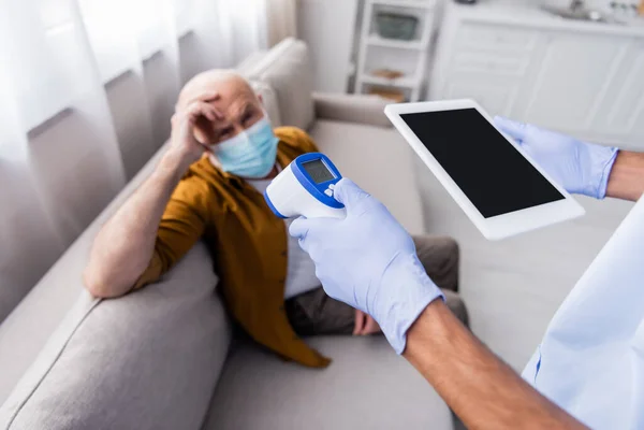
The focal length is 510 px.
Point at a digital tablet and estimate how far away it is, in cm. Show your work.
Position in the image: (483, 167)
Opposite edges: (391, 104), (554, 223)
Size in the image = √((554 - 391)² + (223 - 104)²) = 202 px
Actual size ≈ 27.2 cm
Distance from the camera = focal length × actual size / size in the image = 510 × 27.2 / 202 = 68.7 cm
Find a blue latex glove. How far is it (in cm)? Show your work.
Position in the image: (368, 262)
Opposite edges: (334, 191), (413, 320)
Size in the image = √((413 - 334)² + (320 - 191)²) = 151 px
Actual size ≈ 18.4 cm
Distance from the camera = focal length × actual size / size in the image = 510 × 18.4 / 151 = 62.1 cm
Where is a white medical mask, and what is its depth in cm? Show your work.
Position in the image: (249, 151)
Opposite edges: (221, 166), (276, 138)
Size in the image = √((276 - 221)² + (166 - 138)²) = 62 px
Actual size ≈ 11.9 cm
Distance from the camera = focal length × actual size / size in the image = 510 × 11.9 / 62 = 97.9 cm
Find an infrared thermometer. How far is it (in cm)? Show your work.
Position in the image: (306, 189)
Opposite edges: (264, 198), (341, 177)
Size in the image = √((341 - 264)² + (198 - 177)²) = 80 px
Actual size ≈ 10.2 cm
Distance from the camera = focal length × actual size / size in the image = 510 × 10.2 / 80 = 65.0 cm
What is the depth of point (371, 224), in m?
0.618
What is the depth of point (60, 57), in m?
0.904
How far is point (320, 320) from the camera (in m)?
1.060
